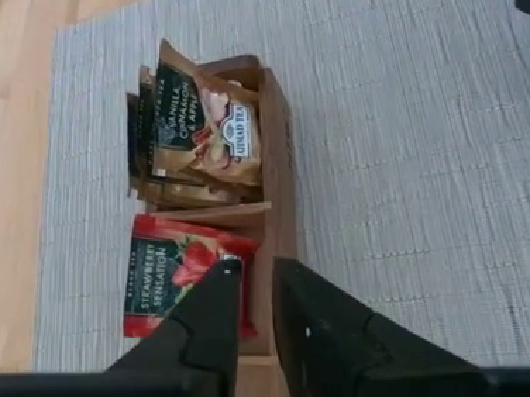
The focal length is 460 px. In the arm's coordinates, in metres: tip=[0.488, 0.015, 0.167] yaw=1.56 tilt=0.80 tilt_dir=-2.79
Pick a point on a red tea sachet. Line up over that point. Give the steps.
Red tea sachet: at (169, 269)
Spot straight below the gripper: (328, 330)
Error right in the picture ≈ -0.077 m
Error up in the picture ≈ 0.030 m
Picture right, in the arm's axes = (cos(yaw), sin(yaw)) = (cos(1.56), sin(1.56)) = (0.011, 1.000)
Picture up, in the arm's axes = (-sin(yaw), cos(yaw)) = (-1.000, 0.011)
Move = error right * picture right + error up * picture up = -0.077 * (0.011, 1.000) + 0.030 * (-1.000, 0.011) = (-0.031, -0.077) m
Target = tip + move = (0.488, 0.015) + (-0.031, -0.077) = (0.457, -0.062) m
Distance to move = sqrt((-0.031)^2 + (-0.077)^2) = 0.083 m
Lined up already (within 0.02 m)? 0.083 >= 0.02, so no
